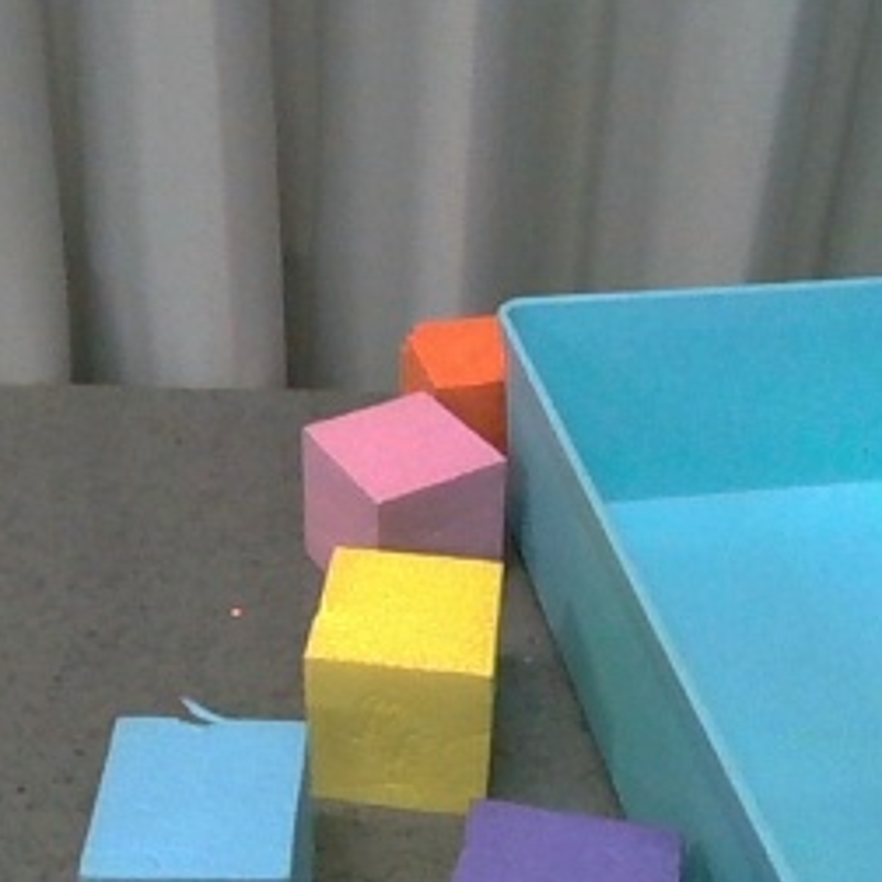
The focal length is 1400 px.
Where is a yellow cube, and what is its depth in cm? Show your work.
Pixel: (400, 663)
Edges: (389, 807), (410, 553)
Apparent size = √((410 − 389)² + (807 − 553)²) = 255 px
True size ≈ 8.3 cm
Depth = focal length × true size / apparent size = 1400 × 8.3 / 255 = 45.6 cm
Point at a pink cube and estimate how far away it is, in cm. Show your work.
Pixel: (400, 477)
Edges: (306, 481), (506, 474)
Apparent size = √((506 − 306)² + (481 − 474)²) = 200 px
True size ≈ 7.7 cm
Depth = focal length × true size / apparent size = 1400 × 7.7 / 200 = 53.9 cm
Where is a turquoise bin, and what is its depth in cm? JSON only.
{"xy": [834, 523], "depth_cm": 58.6}
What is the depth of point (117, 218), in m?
0.684
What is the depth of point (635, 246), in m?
0.706
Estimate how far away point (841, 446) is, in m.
0.604
